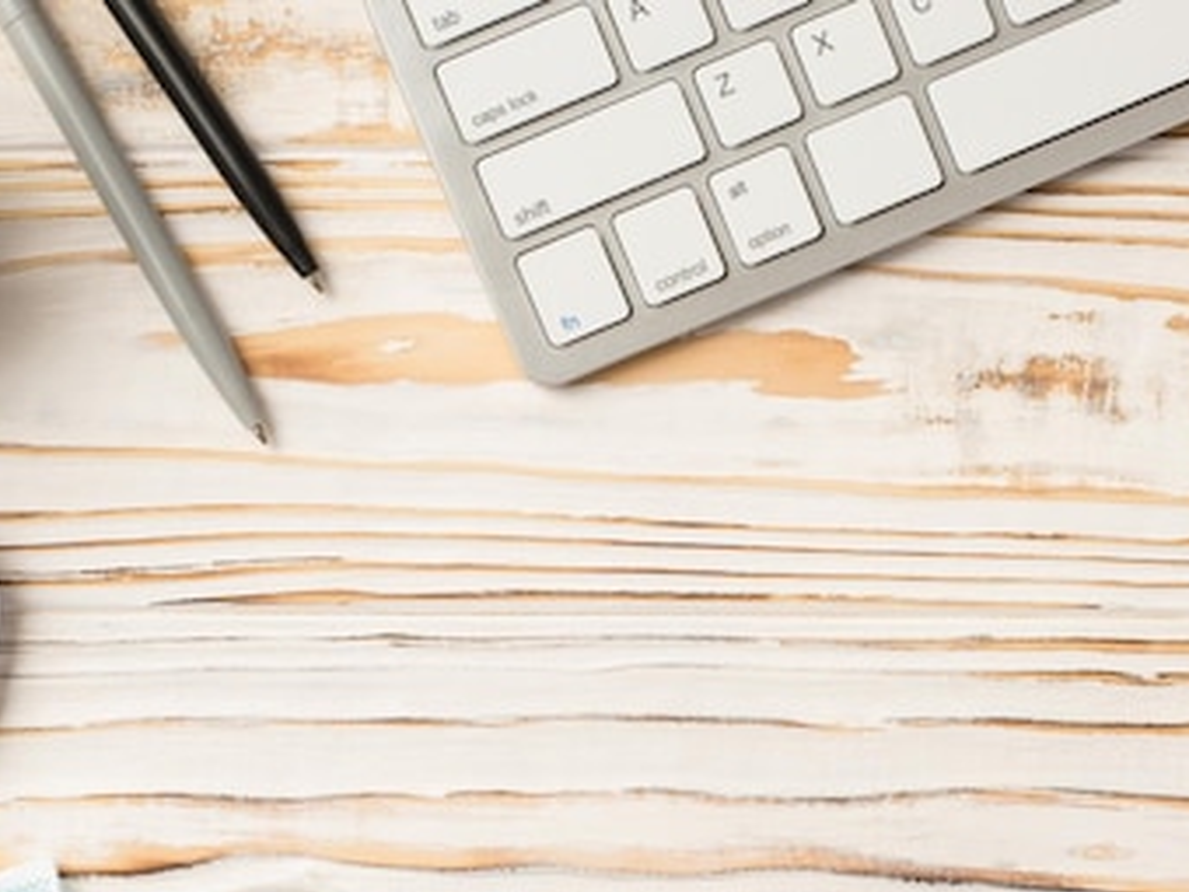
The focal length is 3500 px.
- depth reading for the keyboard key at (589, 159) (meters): 0.63
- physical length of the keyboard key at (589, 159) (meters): 0.04
